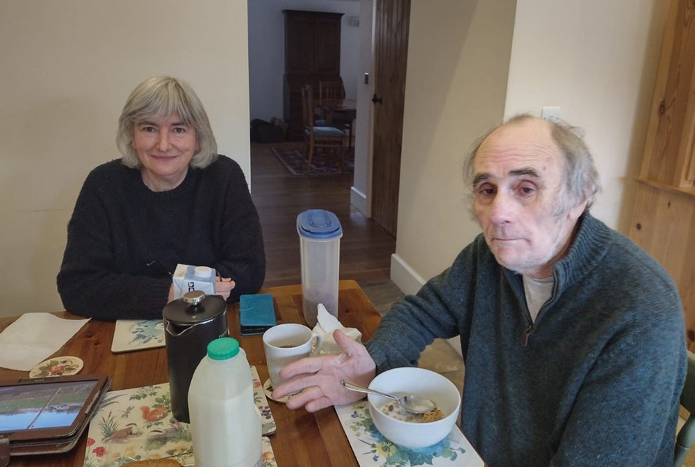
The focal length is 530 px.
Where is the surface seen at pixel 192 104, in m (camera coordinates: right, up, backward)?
(-0.42, 0.35, -1.42)

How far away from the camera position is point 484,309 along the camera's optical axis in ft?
3.72

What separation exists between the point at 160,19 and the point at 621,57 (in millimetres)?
1827

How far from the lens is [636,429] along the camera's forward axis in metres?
0.82

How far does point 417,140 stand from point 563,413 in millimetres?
2125

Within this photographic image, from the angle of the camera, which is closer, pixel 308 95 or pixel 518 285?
pixel 518 285

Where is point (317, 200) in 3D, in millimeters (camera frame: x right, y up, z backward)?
(-294, 318, -5141)

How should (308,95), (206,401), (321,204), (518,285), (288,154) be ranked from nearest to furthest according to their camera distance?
(206,401), (518,285), (321,204), (308,95), (288,154)

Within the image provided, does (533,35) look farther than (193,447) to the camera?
Yes

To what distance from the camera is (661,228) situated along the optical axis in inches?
89.7

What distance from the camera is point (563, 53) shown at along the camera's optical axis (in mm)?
2080

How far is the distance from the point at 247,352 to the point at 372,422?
0.33 m

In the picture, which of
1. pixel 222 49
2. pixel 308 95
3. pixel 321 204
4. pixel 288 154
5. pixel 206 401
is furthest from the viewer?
pixel 288 154

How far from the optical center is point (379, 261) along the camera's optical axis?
3.67 metres

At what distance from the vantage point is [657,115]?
7.27 feet

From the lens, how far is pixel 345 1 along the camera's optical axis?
8.59 meters

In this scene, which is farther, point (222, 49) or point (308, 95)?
point (308, 95)

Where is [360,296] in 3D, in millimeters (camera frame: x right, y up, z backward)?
(34, -165, -1396)

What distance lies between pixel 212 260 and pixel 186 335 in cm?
70

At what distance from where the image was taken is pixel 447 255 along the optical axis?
2605mm

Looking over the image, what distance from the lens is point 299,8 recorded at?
336 inches

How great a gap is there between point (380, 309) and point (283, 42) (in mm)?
6838

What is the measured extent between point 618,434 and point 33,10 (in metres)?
2.12
